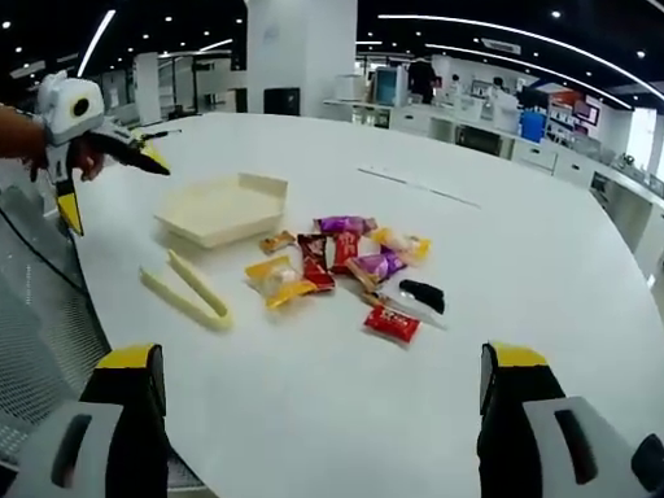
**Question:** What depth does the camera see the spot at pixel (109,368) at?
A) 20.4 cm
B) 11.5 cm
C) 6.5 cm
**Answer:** C)

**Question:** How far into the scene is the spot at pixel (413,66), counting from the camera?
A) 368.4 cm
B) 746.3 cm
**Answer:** A)

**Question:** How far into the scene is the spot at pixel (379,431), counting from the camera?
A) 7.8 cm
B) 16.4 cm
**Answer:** B)

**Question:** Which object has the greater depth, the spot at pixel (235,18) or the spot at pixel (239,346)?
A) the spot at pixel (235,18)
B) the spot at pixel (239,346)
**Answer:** A)

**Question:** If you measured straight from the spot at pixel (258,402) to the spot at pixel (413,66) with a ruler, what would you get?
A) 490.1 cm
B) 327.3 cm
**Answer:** A)

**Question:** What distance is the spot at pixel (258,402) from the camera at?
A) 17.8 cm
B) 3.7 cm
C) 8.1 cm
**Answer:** A)

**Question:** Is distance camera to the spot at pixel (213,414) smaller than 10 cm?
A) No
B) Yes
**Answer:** A)

